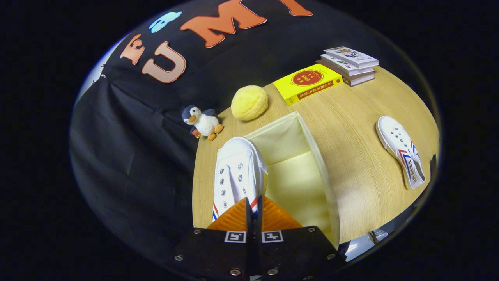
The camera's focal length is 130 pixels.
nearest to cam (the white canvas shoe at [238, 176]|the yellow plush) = white canvas shoe
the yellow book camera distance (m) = 0.399
